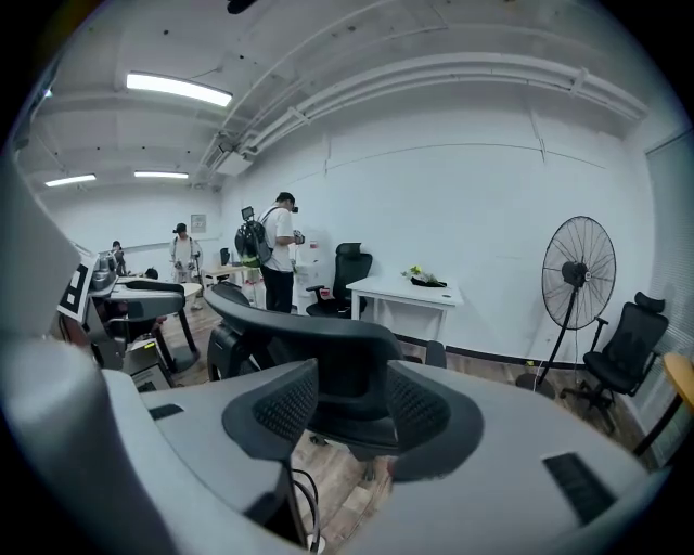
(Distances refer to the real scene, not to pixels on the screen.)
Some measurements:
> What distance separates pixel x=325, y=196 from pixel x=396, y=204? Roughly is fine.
approximately 1.0 m
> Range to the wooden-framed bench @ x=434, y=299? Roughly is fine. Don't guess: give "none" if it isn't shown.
none
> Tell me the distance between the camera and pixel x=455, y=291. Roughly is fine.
approximately 1.3 m
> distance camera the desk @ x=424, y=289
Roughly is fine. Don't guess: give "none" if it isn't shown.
approximately 1.3 m
